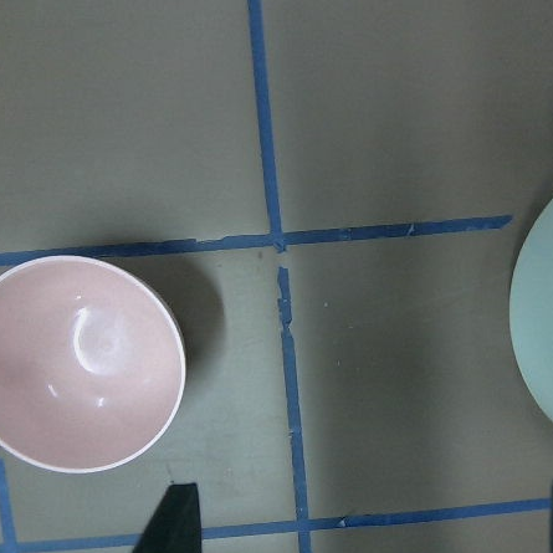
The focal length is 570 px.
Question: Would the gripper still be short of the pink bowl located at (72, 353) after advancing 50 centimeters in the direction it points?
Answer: No

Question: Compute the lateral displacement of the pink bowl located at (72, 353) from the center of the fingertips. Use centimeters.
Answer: Left by 20.9 centimeters

